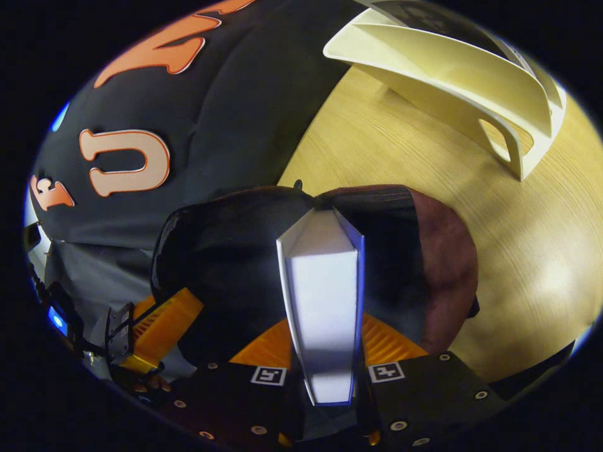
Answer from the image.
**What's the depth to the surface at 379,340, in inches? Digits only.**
3.5

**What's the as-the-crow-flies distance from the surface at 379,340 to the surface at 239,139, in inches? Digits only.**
21.0

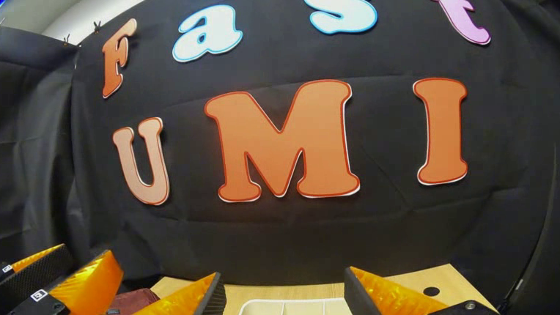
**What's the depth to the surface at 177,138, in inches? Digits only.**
26.7

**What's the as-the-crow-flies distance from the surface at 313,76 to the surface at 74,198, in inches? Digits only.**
37.6

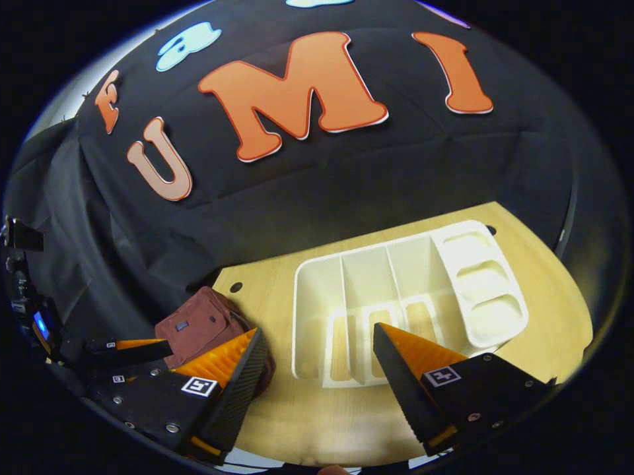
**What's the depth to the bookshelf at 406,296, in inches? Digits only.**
17.5

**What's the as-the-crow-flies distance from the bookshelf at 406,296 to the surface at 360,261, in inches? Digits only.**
6.9

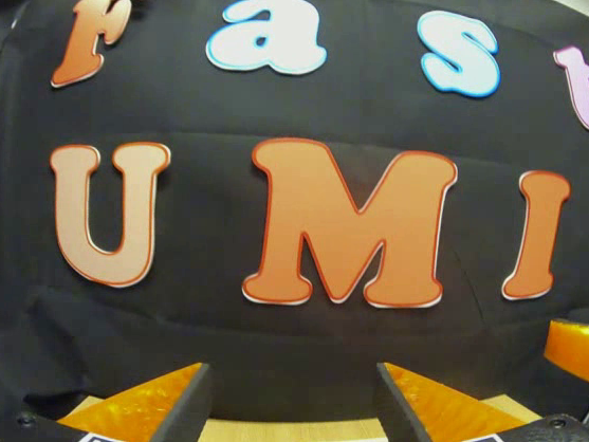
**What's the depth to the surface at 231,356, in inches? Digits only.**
25.2

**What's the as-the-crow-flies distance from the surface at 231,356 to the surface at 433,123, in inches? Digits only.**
27.2

